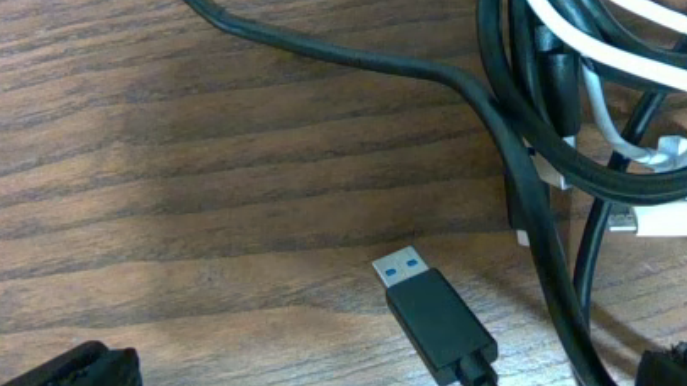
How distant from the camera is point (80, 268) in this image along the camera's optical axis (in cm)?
15.9

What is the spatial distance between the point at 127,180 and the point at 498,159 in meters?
0.10

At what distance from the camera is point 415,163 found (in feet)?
0.49

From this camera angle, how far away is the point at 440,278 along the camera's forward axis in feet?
0.42

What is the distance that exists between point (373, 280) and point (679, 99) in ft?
0.32

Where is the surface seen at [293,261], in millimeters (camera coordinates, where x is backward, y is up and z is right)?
(-152, -19, -13)

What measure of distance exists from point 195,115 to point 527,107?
90mm

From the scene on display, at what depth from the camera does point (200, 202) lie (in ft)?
0.51

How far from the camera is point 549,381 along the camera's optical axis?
0.466 ft

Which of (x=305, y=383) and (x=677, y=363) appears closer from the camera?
(x=677, y=363)

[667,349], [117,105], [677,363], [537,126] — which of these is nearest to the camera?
[677,363]

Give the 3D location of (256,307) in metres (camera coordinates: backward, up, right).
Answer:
(-0.153, -0.031, -0.023)

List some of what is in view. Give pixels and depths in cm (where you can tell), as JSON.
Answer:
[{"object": "shorter thin white cord", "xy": [659, 19]}, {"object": "long thin black cable", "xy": [305, 46]}, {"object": "blue tongue", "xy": [391, 271], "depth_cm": 14.0}]

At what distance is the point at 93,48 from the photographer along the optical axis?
0.16m

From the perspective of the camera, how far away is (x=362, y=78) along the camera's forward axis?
15.2 centimetres

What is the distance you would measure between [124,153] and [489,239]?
0.10 meters

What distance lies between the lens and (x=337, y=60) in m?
0.15

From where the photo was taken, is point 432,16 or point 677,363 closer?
point 677,363
